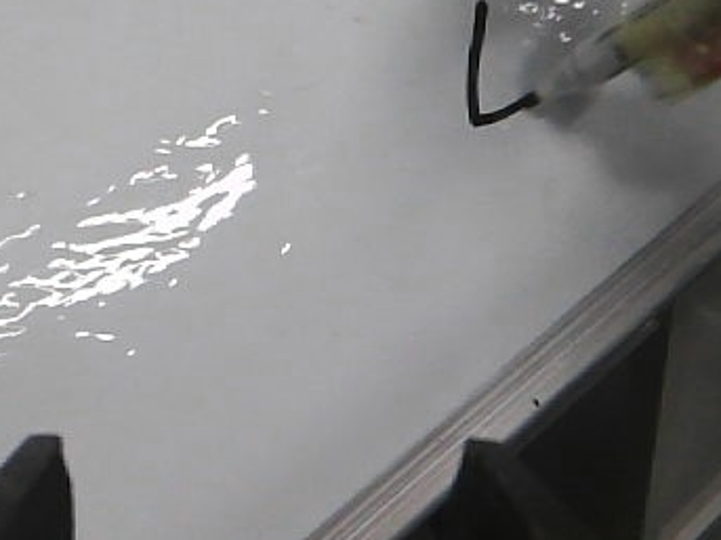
From the camera, how far is the surface at (345, 293)? Round it. ~32 cm.
camera distance: the surface at (349, 181) less than the surface at (669, 251)? Yes or no? Yes.
What's the distance from my viewpoint to the surface at (207, 457)? Round it. ~30 cm.
What depth would a depth sensor at the camera report for the surface at (15, 314)? Round it. ~27 cm.
Give the depth of the surface at (286, 492) relative to the camera. Round it. ~31 cm.
What's the distance to the surface at (64, 297) from the camera position? Round it. ~28 cm.
Estimate how far the surface at (15, 314) lies from the surface at (349, 181) in the physical scene. Round it. ~11 cm.
